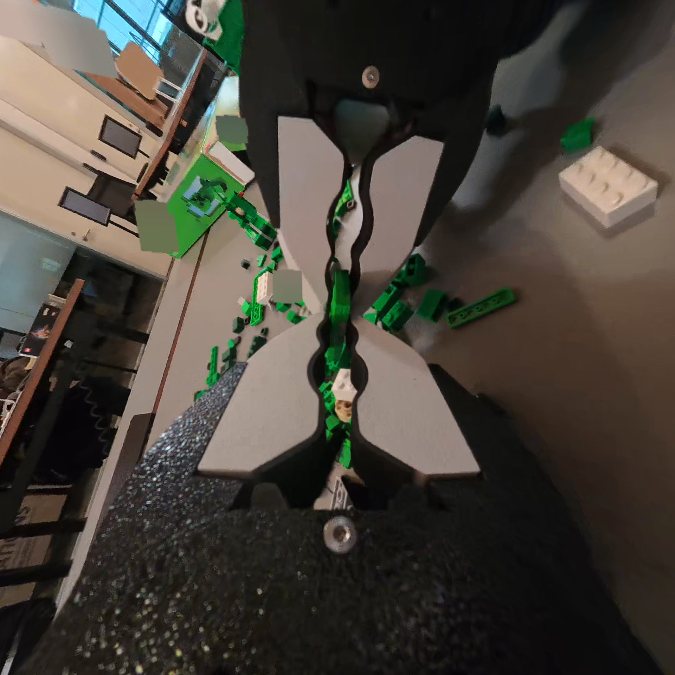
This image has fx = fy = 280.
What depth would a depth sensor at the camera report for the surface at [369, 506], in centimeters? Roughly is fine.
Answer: Approx. 15 cm
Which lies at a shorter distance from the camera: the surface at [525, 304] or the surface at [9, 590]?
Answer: The surface at [525, 304]
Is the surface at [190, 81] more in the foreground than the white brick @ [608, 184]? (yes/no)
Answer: No
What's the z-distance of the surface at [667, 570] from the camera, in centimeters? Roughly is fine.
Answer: Approx. 8 cm
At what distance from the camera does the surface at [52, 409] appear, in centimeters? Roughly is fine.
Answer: Approx. 122 cm
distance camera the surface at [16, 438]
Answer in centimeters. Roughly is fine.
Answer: Approx. 116 cm
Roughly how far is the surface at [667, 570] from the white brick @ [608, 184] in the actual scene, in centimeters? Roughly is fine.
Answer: Approx. 13 cm
